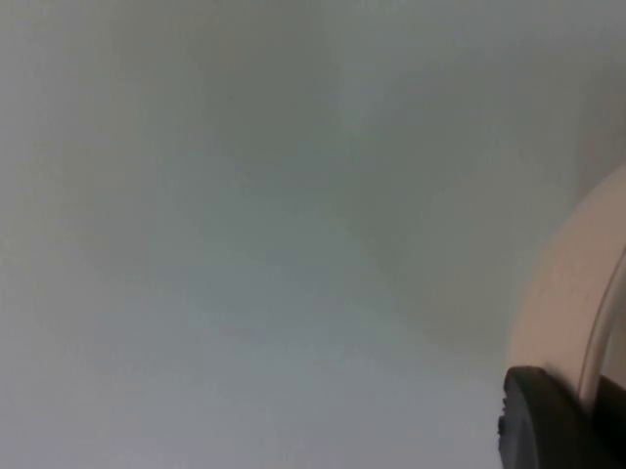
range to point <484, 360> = 0.251 m
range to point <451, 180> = 0.242 m
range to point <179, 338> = 0.260 m
